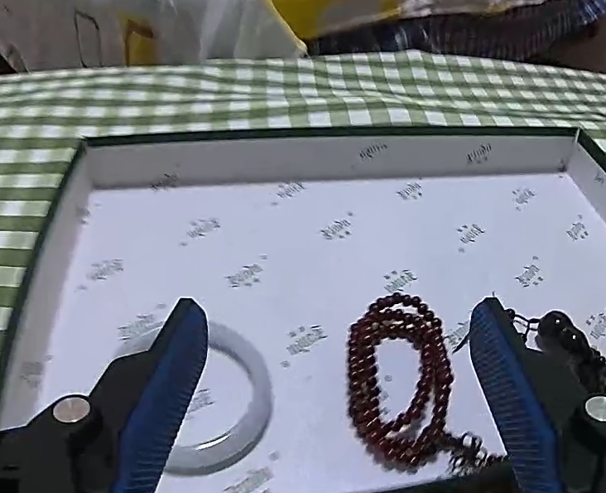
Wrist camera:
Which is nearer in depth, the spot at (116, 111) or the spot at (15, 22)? The spot at (116, 111)
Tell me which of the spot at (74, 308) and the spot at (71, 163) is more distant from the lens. The spot at (71, 163)
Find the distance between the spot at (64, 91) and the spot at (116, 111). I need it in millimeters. 65 mm
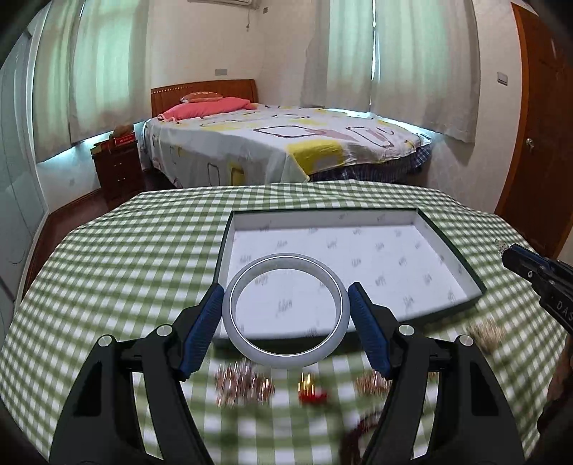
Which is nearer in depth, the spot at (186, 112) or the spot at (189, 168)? The spot at (189, 168)
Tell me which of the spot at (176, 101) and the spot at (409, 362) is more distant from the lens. The spot at (176, 101)
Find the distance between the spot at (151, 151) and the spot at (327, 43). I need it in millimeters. 1854 mm
